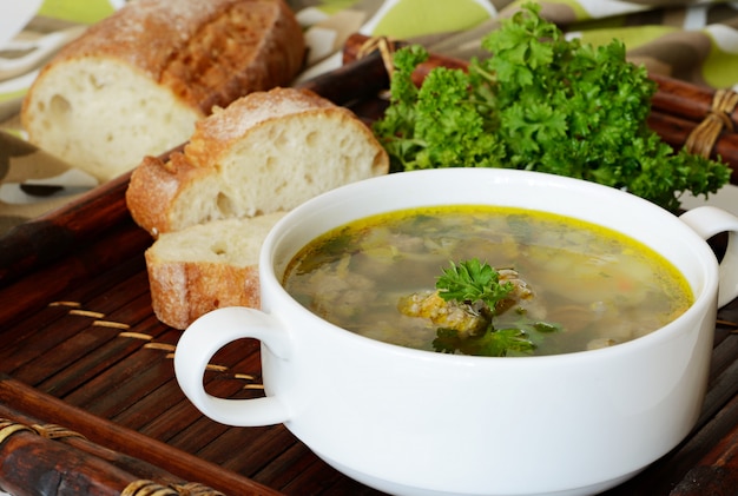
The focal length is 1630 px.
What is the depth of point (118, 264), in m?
0.560
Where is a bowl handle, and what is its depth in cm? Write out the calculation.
Pixel: (215, 341)
Endpoints: (218, 309), (243, 425)
Apparent span = √((243 - 218)² + (425 - 309)²) = 119 px
True span ≈ 3.0 cm
Distance = focal length × true span / apparent span = 1630 × 3.0 / 119 = 41.1 cm
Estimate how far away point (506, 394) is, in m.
0.389
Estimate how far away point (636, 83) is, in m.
0.559
